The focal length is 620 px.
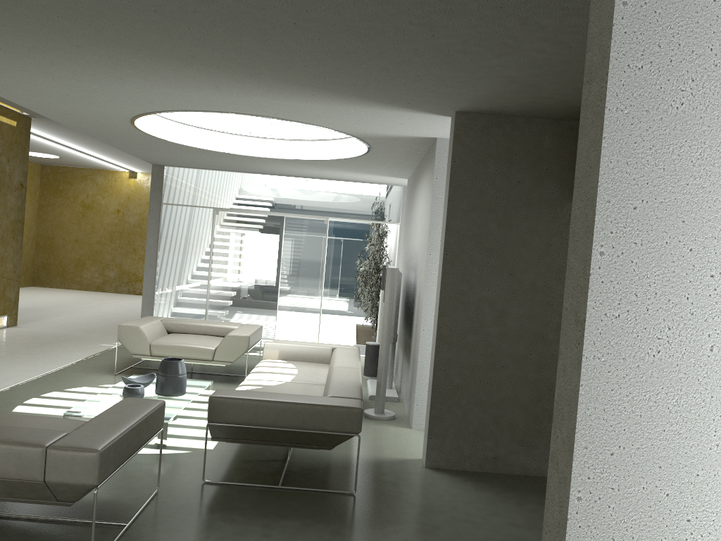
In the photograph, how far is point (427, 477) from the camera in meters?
4.54

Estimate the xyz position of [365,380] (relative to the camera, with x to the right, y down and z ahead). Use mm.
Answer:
(58, 1386, 7855)

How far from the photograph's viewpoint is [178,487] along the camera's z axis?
3.98 m

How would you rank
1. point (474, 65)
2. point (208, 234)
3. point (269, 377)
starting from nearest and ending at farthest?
point (474, 65), point (269, 377), point (208, 234)

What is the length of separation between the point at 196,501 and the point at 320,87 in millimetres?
2811

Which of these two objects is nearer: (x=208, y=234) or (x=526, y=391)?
(x=526, y=391)

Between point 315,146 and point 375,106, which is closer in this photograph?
point 375,106

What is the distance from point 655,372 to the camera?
1771mm

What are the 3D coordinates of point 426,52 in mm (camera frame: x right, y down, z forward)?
(360, -1192, 3415)

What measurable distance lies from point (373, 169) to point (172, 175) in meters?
3.43

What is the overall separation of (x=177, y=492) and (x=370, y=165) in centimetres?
493

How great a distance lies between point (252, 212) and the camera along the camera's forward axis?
9628mm

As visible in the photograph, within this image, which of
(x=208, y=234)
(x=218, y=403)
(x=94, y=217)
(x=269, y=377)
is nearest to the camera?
(x=218, y=403)

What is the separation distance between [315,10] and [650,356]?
7.07 ft

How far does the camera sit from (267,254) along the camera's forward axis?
31.7ft

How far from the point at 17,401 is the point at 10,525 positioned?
2677mm

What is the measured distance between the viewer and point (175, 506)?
3.68 metres

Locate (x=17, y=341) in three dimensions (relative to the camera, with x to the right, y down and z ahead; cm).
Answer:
(-468, 98, 853)

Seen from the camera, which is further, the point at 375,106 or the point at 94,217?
the point at 94,217

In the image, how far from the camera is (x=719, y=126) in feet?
5.76

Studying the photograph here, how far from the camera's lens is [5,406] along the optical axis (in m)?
5.43

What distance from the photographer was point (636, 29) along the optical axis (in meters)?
1.75

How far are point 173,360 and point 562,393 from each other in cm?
440
